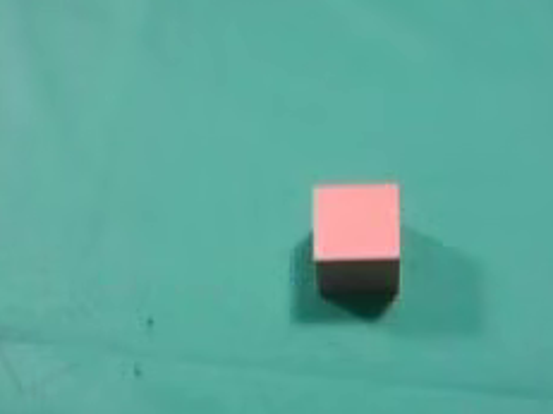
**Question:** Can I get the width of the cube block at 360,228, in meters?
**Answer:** Somewhere near 0.030 m.

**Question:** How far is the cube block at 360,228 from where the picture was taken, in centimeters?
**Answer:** The cube block at 360,228 sits about 42.3 cm away.

